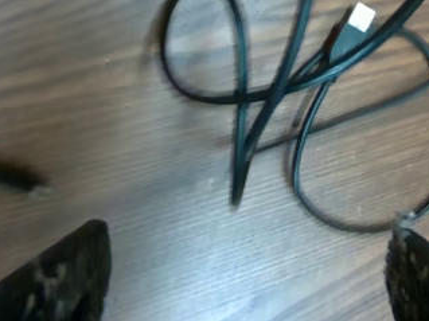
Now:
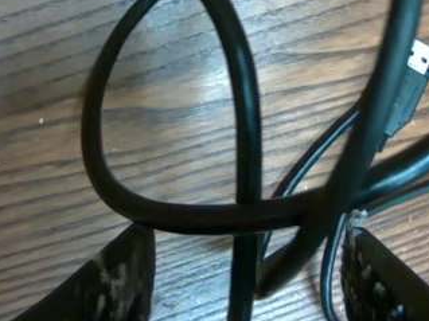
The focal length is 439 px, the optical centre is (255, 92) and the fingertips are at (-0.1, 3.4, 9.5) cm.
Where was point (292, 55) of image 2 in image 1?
[276, 15]
